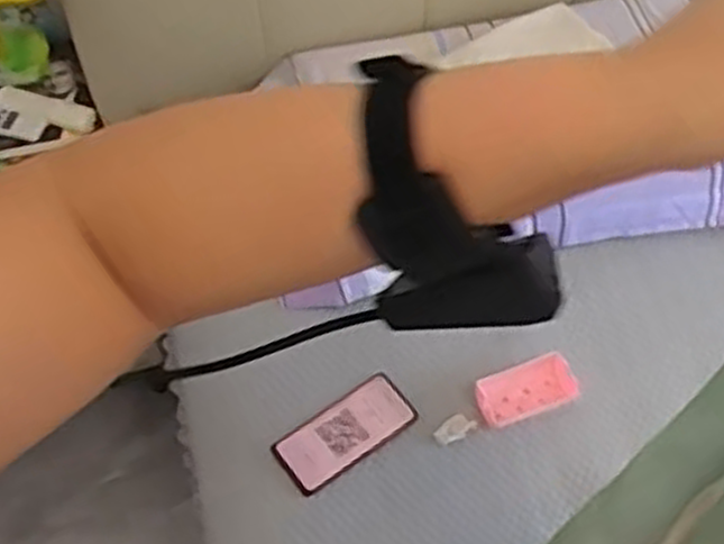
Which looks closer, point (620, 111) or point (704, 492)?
point (620, 111)

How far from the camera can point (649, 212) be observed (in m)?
1.150

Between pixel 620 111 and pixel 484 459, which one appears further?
pixel 484 459

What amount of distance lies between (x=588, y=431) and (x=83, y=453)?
0.900 meters

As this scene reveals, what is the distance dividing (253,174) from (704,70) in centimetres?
14.9

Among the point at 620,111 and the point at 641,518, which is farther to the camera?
the point at 641,518

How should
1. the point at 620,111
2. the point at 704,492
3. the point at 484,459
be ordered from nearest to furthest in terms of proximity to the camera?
the point at 620,111 < the point at 704,492 < the point at 484,459

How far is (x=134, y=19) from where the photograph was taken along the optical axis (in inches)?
49.12

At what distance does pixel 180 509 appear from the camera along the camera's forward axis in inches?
60.17

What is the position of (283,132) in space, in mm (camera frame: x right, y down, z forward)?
(-27, -47, 306)

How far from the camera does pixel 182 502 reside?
152.5cm

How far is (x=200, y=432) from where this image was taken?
113.1 centimetres

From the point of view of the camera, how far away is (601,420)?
0.976m

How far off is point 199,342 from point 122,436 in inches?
20.02

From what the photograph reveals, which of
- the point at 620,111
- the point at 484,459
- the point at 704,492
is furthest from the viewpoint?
the point at 484,459

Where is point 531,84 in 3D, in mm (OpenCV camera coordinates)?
(53, -58, 279)

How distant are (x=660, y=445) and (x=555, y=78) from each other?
41.9 cm

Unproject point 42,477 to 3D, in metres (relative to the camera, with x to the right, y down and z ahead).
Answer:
(-0.536, 0.344, 1.500)

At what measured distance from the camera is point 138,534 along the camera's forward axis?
153.1cm

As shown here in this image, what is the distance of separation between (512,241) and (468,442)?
67.6 centimetres

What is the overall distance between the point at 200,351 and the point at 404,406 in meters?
0.262

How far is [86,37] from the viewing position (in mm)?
1291

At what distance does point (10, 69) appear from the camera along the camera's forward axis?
124.7 cm
